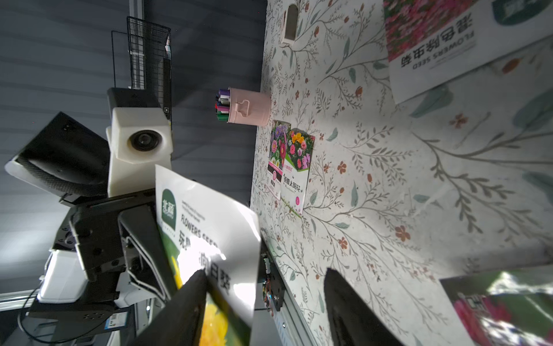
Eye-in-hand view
Operator: the mixed-flower packet at [279, 141] less than 90 cm from the end effector fingertips
Robot: Yes
